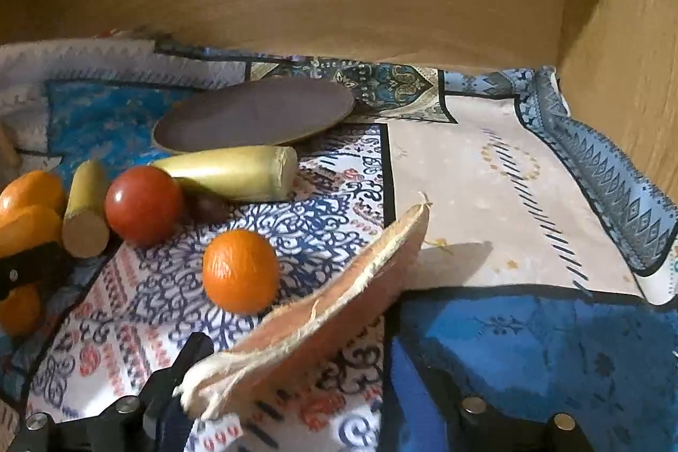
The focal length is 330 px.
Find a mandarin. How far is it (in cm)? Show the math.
Location: (238, 265)
Edge pixels: (241, 230), (241, 313)
Apparent size = 313 - 230 = 83 px
True size: about 3.5 cm
Depth = focal length * true size / apparent size = 330 * 3.5 / 83 = 13.9 cm
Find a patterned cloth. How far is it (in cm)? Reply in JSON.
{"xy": [555, 263], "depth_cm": 13.3}
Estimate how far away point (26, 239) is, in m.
0.148
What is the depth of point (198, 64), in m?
0.346
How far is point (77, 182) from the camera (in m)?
0.207
